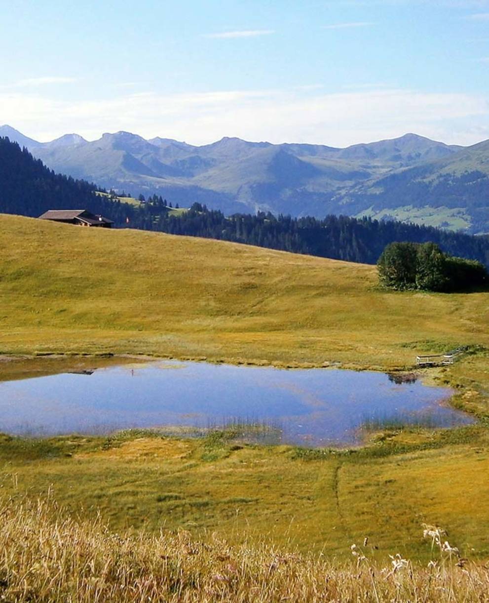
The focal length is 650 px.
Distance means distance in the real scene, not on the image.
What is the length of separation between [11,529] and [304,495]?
24.6 m

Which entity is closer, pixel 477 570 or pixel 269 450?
pixel 477 570

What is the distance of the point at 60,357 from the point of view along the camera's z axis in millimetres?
66375

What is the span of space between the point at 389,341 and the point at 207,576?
68.0 metres

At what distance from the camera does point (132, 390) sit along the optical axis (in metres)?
54.1

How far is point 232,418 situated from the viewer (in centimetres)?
4675

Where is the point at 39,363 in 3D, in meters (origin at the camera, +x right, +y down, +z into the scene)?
(-20.16, 6.11, 63.84)

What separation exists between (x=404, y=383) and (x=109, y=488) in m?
33.2

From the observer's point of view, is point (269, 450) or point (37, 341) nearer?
point (269, 450)

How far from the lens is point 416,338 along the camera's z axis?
74.8 meters

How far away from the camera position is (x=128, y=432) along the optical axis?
43.2 metres

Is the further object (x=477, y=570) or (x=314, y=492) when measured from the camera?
(x=314, y=492)

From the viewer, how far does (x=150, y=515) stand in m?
28.4

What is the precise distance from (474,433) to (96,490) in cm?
2536

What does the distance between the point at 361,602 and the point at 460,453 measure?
112 feet

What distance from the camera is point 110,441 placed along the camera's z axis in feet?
135

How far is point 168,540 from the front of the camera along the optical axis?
35.9 feet

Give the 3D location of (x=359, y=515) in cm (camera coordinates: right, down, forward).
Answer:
(513, 955, 2900)

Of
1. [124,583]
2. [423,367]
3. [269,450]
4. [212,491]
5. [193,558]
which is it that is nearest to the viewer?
[124,583]

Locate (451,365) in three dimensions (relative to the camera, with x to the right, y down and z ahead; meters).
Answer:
(20.18, 6.20, 63.28)

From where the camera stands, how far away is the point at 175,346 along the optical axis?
71.5 m

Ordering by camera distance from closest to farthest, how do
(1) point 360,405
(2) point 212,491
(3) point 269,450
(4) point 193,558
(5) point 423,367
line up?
(4) point 193,558 < (2) point 212,491 < (3) point 269,450 < (1) point 360,405 < (5) point 423,367

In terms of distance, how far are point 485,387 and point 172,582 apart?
51125 millimetres
